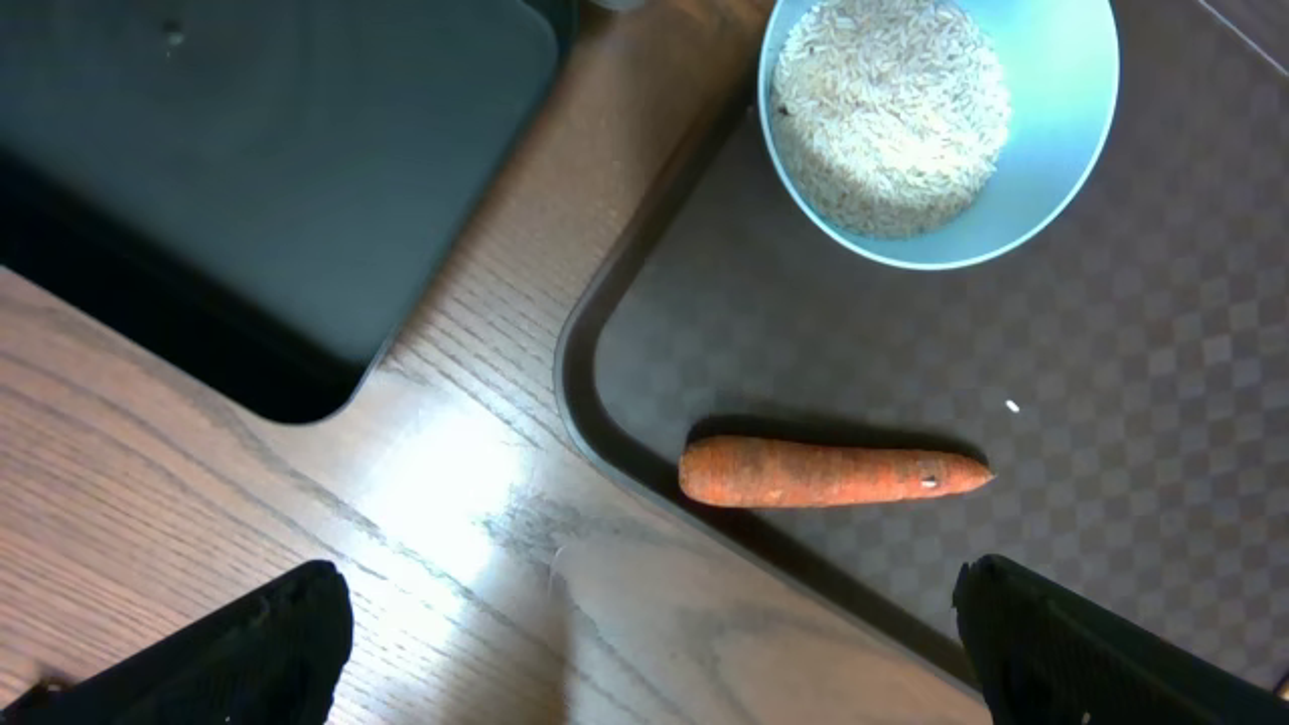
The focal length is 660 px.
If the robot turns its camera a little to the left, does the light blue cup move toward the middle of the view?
no
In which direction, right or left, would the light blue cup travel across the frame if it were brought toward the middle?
left
